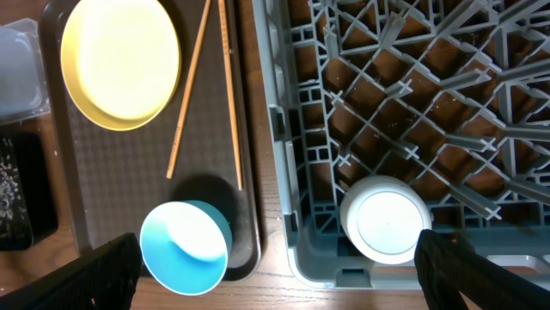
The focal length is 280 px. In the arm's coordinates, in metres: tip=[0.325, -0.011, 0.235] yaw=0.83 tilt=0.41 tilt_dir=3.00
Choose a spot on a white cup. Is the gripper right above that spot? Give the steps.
White cup: pixel (384, 213)
Spot straight below the gripper: (322, 166)
Gap right in the picture ≈ 0.053 m
Gap up in the picture ≈ -0.017 m
Picture right, in the arm's axes = (cos(yaw), sin(yaw)) = (cos(0.83), sin(0.83)) = (0.675, 0.738)
Picture up, in the arm's axes = (-sin(yaw), cos(yaw)) = (-0.738, 0.675)
Move = gap right · picture right + gap up · picture up = 0.053 · (0.675, 0.738) + (-0.017) · (-0.738, 0.675) = (0.048, 0.028) m
Goal = tip + move = (0.325, -0.011) + (0.048, 0.028) = (0.373, 0.017) m
Length of the move = √(0.048² + 0.028²) = 0.056 m
Lined up (within 0.02 m)? 0.056 ≥ 0.02, so no
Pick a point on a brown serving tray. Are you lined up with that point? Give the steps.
Brown serving tray: pixel (115, 162)
Spot straight below the gripper: (322, 166)
Gap right in the picture ≈ -0.295 m
Gap up in the picture ≈ -0.007 m
Picture right, in the arm's axes = (cos(yaw), sin(yaw)) = (cos(0.83), sin(0.83)) = (0.675, 0.738)
Picture up, in the arm's axes = (-sin(yaw), cos(yaw)) = (-0.738, 0.675)
Move = gap right · picture right + gap up · picture up = -0.295 · (0.675, 0.738) + (-0.007) · (-0.738, 0.675) = (-0.194, -0.222) m
Goal = tip + move = (0.325, -0.011) + (-0.194, -0.222) = (0.131, -0.233) m
Length of the move = √((-0.194)² + (-0.222)²) = 0.295 m
Lined up (within 0.02 m)? 0.295 ≥ 0.02, so no
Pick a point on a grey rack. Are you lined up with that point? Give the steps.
Grey rack: pixel (312, 188)
Spot straight below the gripper: (322, 166)
Gap right in the picture ≈ -0.011 m
Gap up in the picture ≈ -0.026 m
Picture right, in the arm's axes = (cos(yaw), sin(yaw)) = (cos(0.83), sin(0.83)) = (0.675, 0.738)
Picture up, in the arm's axes = (-sin(yaw), cos(yaw)) = (-0.738, 0.675)
Move = gap right · picture right + gap up · picture up = -0.011 · (0.675, 0.738) + (-0.026) · (-0.738, 0.675) = (0.012, -0.026) m
Goal = tip + move = (0.325, -0.011) + (0.012, -0.026) = (0.337, -0.037) m
Length of the move = √(0.012² + (-0.026)²) = 0.029 m
Lined up (within 0.02 m)? 0.029 ≥ 0.02, so no
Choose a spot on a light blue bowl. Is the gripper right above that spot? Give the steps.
Light blue bowl: pixel (187, 265)
Spot straight below the gripper: (322, 166)
Gap right in the picture ≈ -0.174 m
Gap up in the picture ≈ -0.140 m
Picture right, in the arm's axes = (cos(yaw), sin(yaw)) = (cos(0.83), sin(0.83)) = (0.675, 0.738)
Picture up, in the arm's axes = (-sin(yaw), cos(yaw)) = (-0.738, 0.675)
Move = gap right · picture right + gap up · picture up = -0.174 · (0.675, 0.738) + (-0.140) · (-0.738, 0.675) = (-0.014, -0.223) m
Goal = tip + move = (0.325, -0.011) + (-0.014, -0.223) = (0.311, -0.234) m
Length of the move = √((-0.014)² + (-0.223)²) = 0.223 m
Lined up (within 0.02 m)? 0.223 ≥ 0.02, so no
